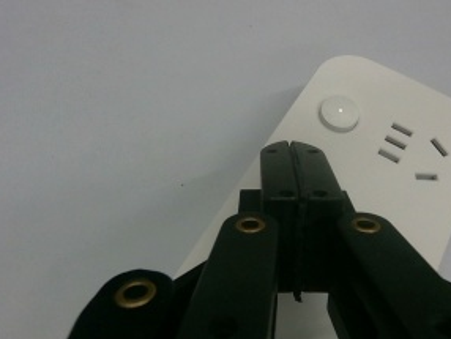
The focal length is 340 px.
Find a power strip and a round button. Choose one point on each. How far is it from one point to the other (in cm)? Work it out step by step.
Power strip: at (398, 136), depth ~ 12.4 cm
Round button: at (338, 114), depth ~ 12.5 cm
Difference in the image plane ~ 2.3 cm
Depth difference = 12.5 - 12.4 = 0.1 cm
Total distance = sqrt(difference in the image plane**2 + depth difference**2) = sqrt(2.3**2 + 0.1**2) = 2.3 cm
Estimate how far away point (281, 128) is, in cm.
12.3
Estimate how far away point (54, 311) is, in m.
0.12
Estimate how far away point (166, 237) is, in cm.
13.5
